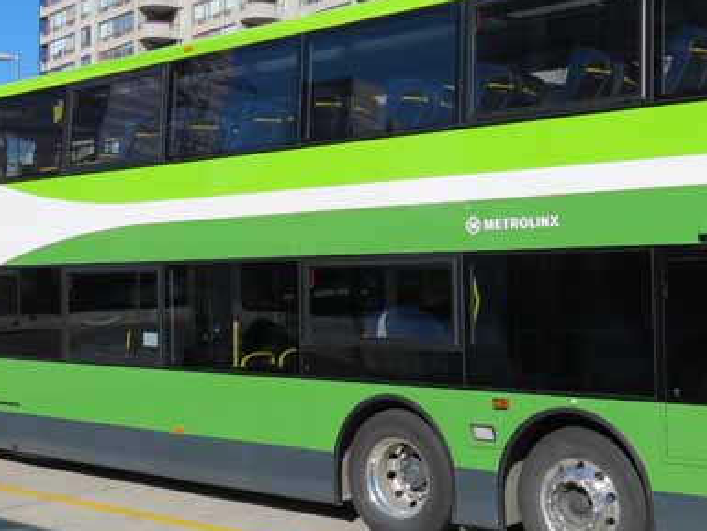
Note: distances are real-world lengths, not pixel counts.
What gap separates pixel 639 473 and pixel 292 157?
3.89 meters

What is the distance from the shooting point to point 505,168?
7.38 m

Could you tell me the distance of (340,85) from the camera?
8521 mm

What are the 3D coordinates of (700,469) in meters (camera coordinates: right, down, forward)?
(2.12, 1.25, 6.34)

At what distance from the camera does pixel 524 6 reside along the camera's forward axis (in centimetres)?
740

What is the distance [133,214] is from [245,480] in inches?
111

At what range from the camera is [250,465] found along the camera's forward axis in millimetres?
9196

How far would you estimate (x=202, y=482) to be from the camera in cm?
977

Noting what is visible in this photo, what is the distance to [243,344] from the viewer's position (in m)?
9.32

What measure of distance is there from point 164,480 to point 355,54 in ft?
17.0

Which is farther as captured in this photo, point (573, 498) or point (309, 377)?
point (309, 377)

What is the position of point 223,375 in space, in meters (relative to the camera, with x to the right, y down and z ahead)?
(-1.14, 0.97, 9.46)

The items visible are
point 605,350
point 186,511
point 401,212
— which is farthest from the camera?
point 186,511

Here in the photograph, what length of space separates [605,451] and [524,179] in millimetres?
1926

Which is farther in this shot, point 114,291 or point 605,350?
point 114,291

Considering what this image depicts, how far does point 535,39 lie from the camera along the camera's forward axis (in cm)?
732

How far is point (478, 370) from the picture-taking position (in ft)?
24.6

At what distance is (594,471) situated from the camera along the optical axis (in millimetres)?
6892

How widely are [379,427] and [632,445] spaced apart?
2.23m

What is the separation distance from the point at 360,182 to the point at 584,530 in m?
3.13

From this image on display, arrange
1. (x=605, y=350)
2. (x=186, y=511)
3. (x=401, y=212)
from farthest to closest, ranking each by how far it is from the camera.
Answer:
(x=186, y=511) → (x=401, y=212) → (x=605, y=350)

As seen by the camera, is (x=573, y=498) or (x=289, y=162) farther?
(x=289, y=162)

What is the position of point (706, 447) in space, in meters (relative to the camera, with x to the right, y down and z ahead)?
(2.15, 1.11, 6.31)
